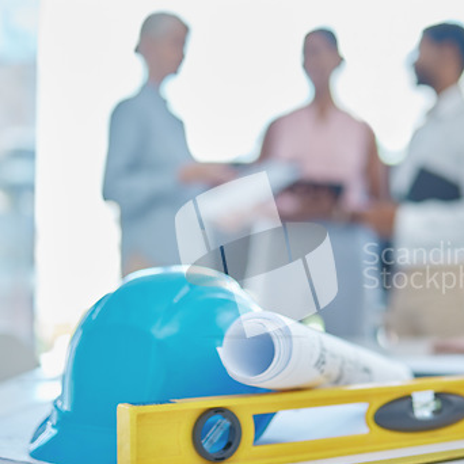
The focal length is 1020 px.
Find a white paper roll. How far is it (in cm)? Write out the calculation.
Pixel: (299, 356)
Endpoints: (223, 345), (411, 373)
Apparent size = √((411 − 223)² + (373 − 345)²) = 190 px
Real size ≈ 21.9 cm
Depth = focal length × real size / apparent size = 1020 × 21.9 / 190 = 117.6 cm
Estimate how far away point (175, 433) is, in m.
1.136
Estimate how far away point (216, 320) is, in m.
1.211
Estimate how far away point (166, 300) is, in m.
1.202
